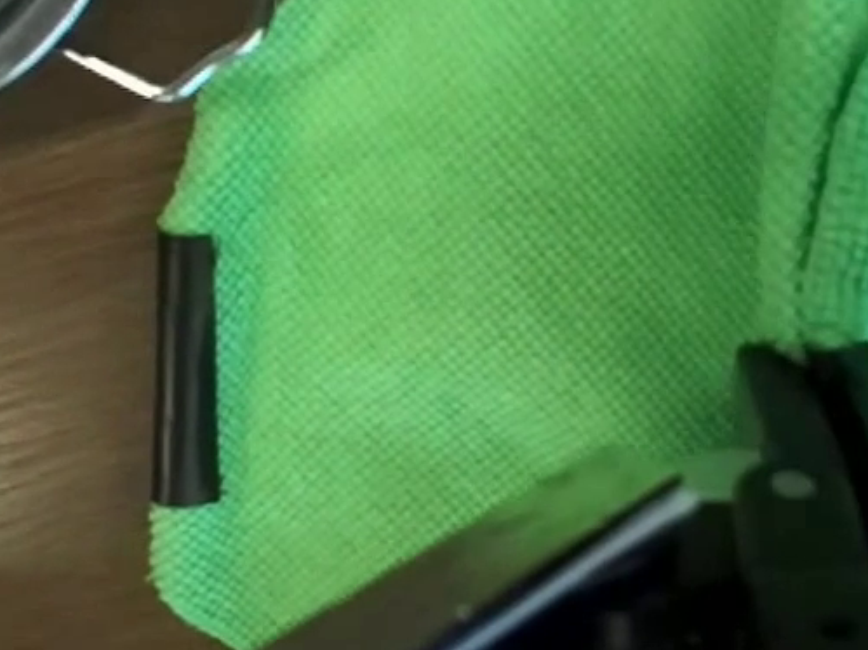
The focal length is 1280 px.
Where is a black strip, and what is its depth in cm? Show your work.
Pixel: (188, 485)
Opposite edges: (186, 237), (186, 506)
Size in the image = 506 - 237 = 269 px
Real size: about 4.7 cm
Depth = focal length * real size / size in the image = 1280 * 4.7 / 269 = 22.4 cm
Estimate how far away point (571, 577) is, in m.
0.109
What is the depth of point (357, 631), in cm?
10.2
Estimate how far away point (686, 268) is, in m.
0.206
